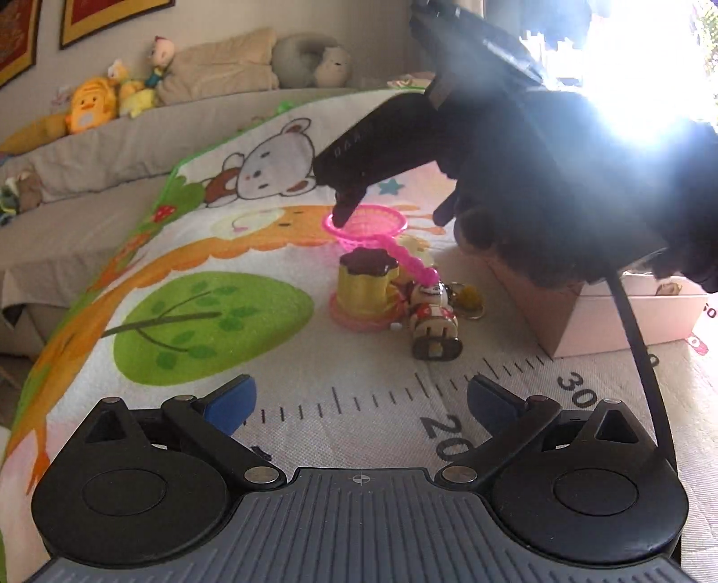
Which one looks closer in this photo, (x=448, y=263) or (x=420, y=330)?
(x=420, y=330)

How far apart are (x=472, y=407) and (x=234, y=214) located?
0.43 metres

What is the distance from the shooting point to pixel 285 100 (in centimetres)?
105.0

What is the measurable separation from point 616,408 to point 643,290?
170mm

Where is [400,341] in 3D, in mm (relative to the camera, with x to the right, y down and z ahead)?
(28, 31, 223)

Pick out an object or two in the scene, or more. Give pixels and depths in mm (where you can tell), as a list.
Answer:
- cardboard box (589, 325): 191 mm
- pink toy net (368, 224)
- yellow pudding toy (365, 287): 221 mm
- yellow keyring (469, 298)

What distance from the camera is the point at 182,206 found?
2.035 ft

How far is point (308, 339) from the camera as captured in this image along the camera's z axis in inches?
8.70

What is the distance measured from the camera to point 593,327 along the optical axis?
0.19 metres

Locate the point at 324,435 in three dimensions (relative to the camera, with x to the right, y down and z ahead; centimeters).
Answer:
(-1.7, 7.0, 15.6)

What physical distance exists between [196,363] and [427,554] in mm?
191

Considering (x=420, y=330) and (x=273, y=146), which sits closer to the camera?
(x=420, y=330)

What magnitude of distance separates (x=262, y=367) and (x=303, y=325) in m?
0.05

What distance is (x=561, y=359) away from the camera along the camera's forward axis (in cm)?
20.6

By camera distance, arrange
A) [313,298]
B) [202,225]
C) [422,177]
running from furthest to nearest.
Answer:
[422,177] → [202,225] → [313,298]

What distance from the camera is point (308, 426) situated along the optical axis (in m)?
0.16

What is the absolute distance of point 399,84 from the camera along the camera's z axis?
714 mm

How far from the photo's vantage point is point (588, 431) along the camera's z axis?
0.220 ft
